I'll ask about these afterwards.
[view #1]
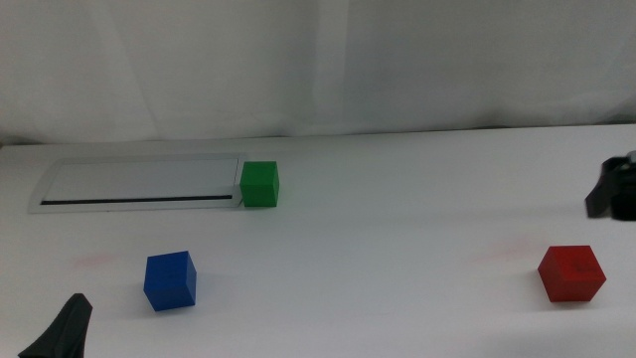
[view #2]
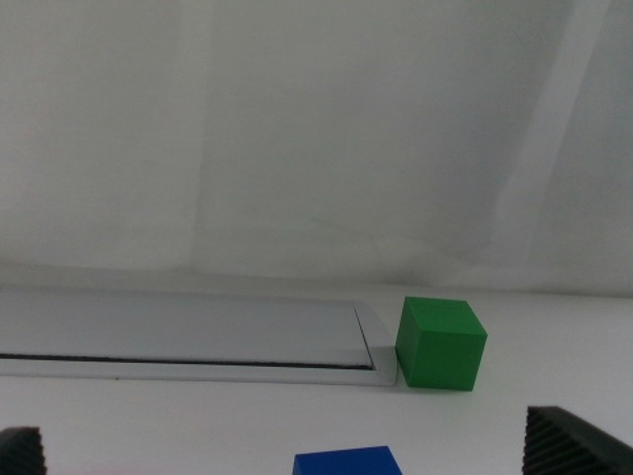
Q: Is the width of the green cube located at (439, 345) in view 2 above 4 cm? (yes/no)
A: yes
